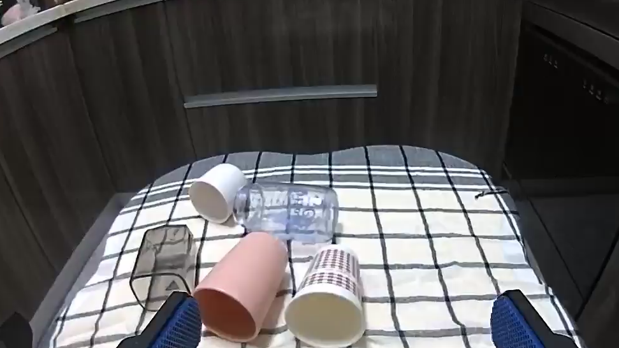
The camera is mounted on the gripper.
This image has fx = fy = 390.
If a person carried the white cup at 213,190 to the pink cup at 235,297, would they be moving it farther from the camera or closer to the camera?
1: farther 2: closer
2: closer
Which direction in the image, down or up, should the white cup at 213,190 be moved toward the pink cup at 235,297?
1: up 2: down
2: down
Hey, can you tell me if the pink cup at 235,297 is narrower than 5 cm?
1: Yes 2: No
2: No
